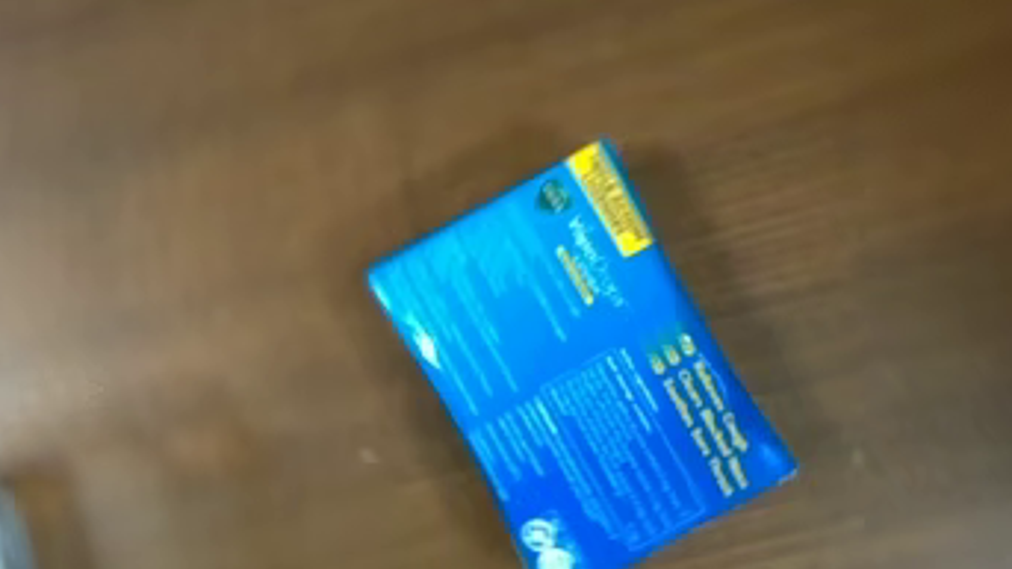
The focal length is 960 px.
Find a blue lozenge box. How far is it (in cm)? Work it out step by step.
Pixel: (535, 302)
Edges: (487, 205), (672, 537)
Apparent span = √((672 - 487)² + (537 - 205)²) = 380 px
True span ≈ 10.9 cm
Distance from the camera = focal length × true span / apparent span = 960 × 10.9 / 380 = 27.5 cm
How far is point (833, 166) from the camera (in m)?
0.307
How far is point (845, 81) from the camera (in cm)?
30.9
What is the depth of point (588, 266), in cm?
27.4
